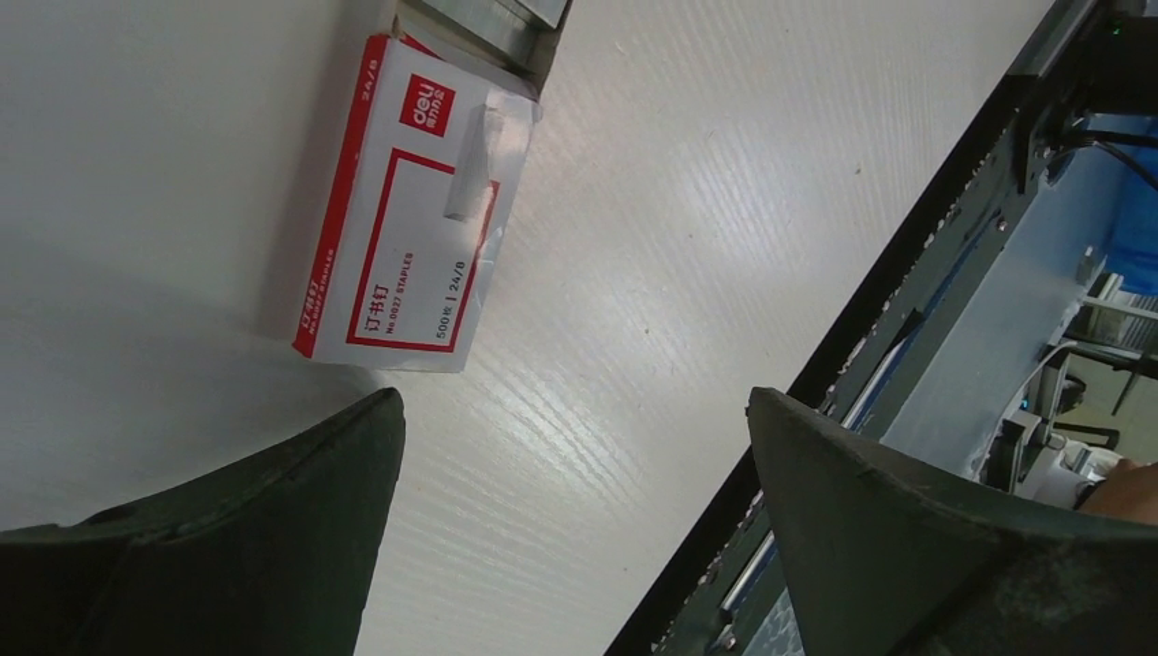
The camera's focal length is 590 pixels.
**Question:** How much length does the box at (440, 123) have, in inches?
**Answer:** ~2.7 inches.

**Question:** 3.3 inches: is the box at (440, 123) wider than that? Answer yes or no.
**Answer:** No.

